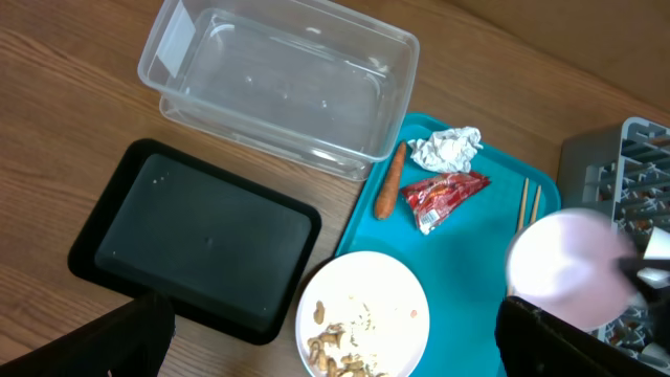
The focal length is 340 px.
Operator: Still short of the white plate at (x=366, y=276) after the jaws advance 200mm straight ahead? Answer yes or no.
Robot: yes
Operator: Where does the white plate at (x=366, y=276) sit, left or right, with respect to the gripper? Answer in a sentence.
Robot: Relative to my fingers, the white plate at (x=366, y=276) is on my right.
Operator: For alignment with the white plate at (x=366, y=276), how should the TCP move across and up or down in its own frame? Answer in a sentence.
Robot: To center the white plate at (x=366, y=276) on the tool axis, the gripper moves 43mm to the right and 249mm down.
